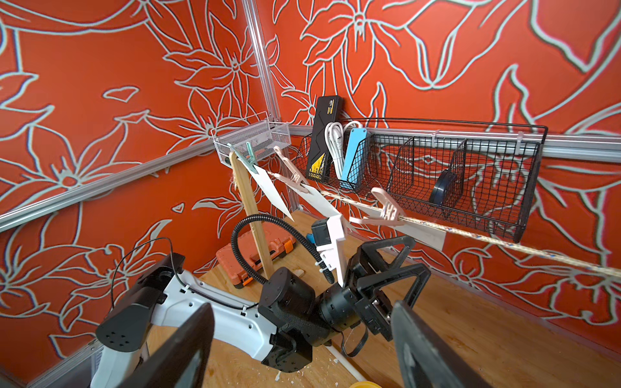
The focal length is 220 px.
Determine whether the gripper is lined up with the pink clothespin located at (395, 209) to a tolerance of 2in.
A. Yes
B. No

B

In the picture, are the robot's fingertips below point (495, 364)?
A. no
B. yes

A

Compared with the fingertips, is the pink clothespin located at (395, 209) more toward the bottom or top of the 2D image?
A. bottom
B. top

B

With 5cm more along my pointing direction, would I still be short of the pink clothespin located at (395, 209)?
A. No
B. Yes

B

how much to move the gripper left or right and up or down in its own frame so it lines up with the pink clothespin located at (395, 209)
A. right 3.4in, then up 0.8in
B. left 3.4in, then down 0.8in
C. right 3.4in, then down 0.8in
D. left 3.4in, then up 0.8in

C

